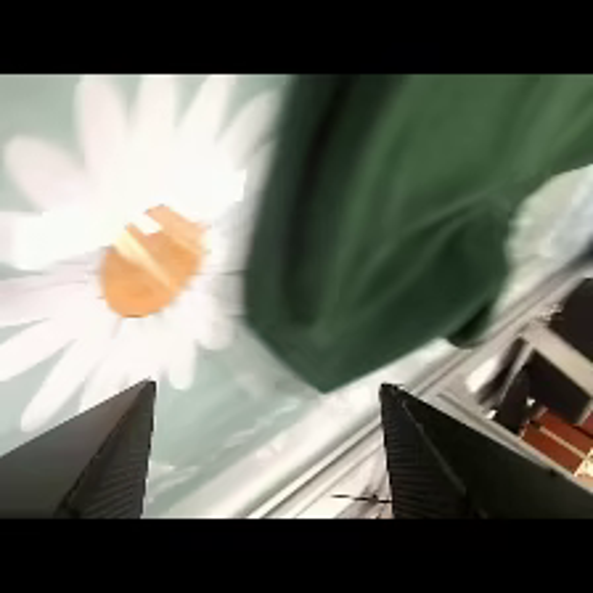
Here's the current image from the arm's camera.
**Question:** Please report the distance between the lens and point (117, 374). Measure in centimetres.
**Answer:** 20.1 centimeters from the camera.

**Question:** Is point (165, 162) at less than 40 centimeters from the camera? Yes or no?
**Answer:** yes

**Question:** How far from the camera would you say point (162, 292) is, in centimetres?
**Answer:** 19.8 centimeters.

**Question:** Between point (390, 364) and point (183, 260), which is at greater depth?
**Answer:** It's point (390, 364).

**Question:** For the log: distance between point (390, 364) and point (162, 292), in centimetres?
**Answer:** About 20.2 centimeters apart.

**Question:** distance camera point (509, 236)
Measure in centimetres.
**Answer:** I'd say 44.2 centimeters.

**Question:** How far from the camera would you say point (154, 221) is, in centimetres?
**Answer:** 18.0 centimeters or so.

**Question:** Give an estimate of the distance between point (117, 374) and point (509, 236). Measure in centimetres.
**Answer:** Roughly 32.9 centimeters.

